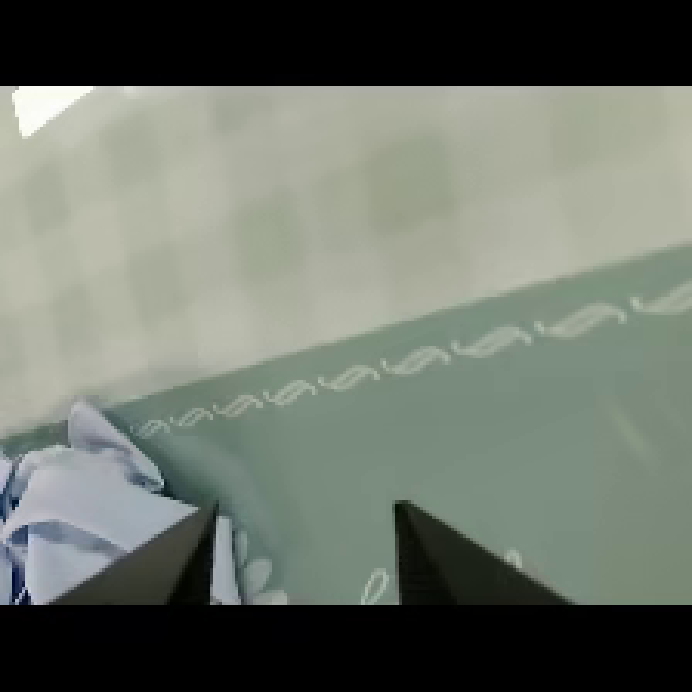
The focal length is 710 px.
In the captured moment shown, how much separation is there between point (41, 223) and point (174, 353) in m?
0.137

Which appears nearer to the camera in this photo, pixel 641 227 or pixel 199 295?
pixel 641 227

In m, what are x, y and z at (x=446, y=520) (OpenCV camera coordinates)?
(0.064, 0.060, 0.310)

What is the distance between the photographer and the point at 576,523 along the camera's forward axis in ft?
0.907

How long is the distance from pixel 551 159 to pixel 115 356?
0.268 meters

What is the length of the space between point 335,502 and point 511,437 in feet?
0.311

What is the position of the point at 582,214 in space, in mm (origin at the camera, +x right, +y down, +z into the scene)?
(106, -64, 268)

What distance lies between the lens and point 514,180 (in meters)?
0.281

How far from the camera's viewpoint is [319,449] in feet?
1.136

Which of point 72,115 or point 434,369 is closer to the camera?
point 434,369

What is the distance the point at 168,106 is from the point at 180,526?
0.919ft

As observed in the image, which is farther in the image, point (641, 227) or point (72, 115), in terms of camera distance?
point (72, 115)

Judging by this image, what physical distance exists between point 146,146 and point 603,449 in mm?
282

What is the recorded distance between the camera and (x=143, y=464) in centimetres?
40.7

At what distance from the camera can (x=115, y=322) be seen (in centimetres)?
42.2

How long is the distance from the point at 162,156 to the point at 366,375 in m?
0.171

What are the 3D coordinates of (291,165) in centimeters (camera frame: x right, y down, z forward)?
(-0.4, -10.5, 34.0)

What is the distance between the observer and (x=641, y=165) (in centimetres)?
25.5

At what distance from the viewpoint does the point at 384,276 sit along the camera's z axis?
317 millimetres

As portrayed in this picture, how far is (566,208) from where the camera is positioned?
0.271 meters

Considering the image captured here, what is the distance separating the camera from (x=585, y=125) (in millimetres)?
265
